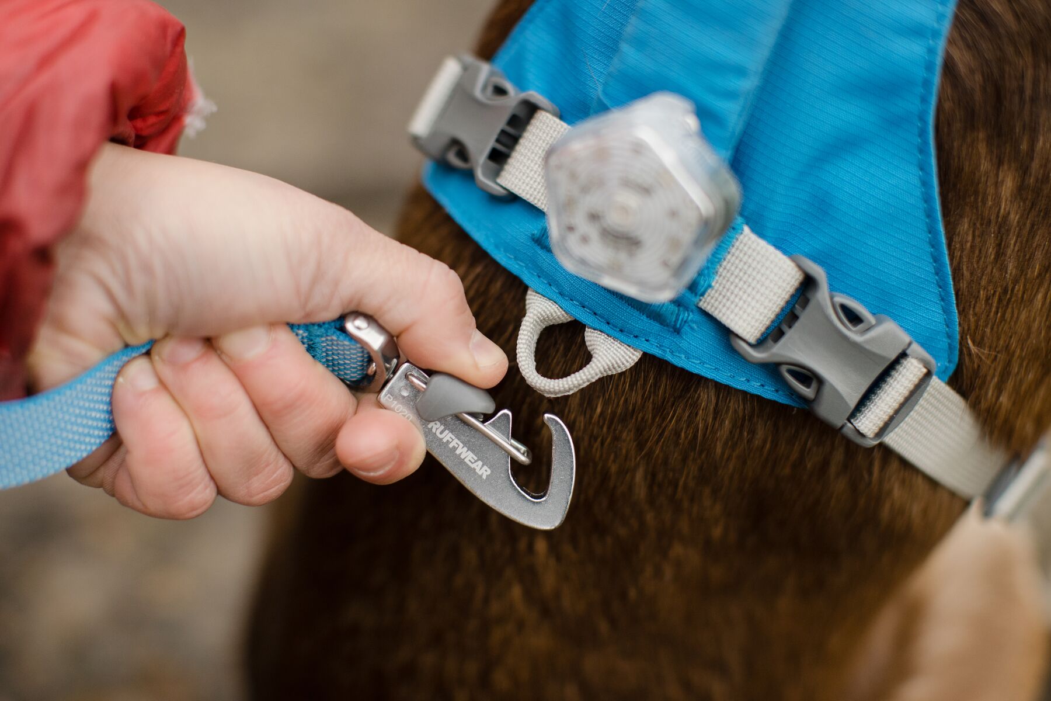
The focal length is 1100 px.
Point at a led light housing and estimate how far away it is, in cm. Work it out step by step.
Location: (639, 198)
Opposite edges: (620, 290), (660, 93)
Size in pixels = √((660 - 620)² + (290 - 93)²) = 201 px
True size ≈ 3.5 cm
Depth = focal length × true size / size in pixels = 1100 × 3.5 / 201 = 19.2 cm
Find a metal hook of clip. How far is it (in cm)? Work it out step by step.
Location: (467, 430)
Opposite edges: (345, 327), (563, 512)
Size in pixels = √((563 - 345)² + (512 - 327)²) = 286 px
True size ≈ 6.2 cm
Depth = focal length × true size / size in pixels = 1100 × 6.2 / 286 = 23.8 cm
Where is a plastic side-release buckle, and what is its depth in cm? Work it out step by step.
Location: (838, 354)
Opposite edges: (785, 316), (911, 409)
Size in pixels = √((911 - 785)² + (409 - 316)²) = 157 px
True size ≈ 3.1 cm
Depth = focal length × true size / size in pixels = 1100 × 3.1 / 157 = 21.7 cm
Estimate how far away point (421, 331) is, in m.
0.232
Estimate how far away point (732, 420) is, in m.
0.238
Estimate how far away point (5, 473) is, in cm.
21.7
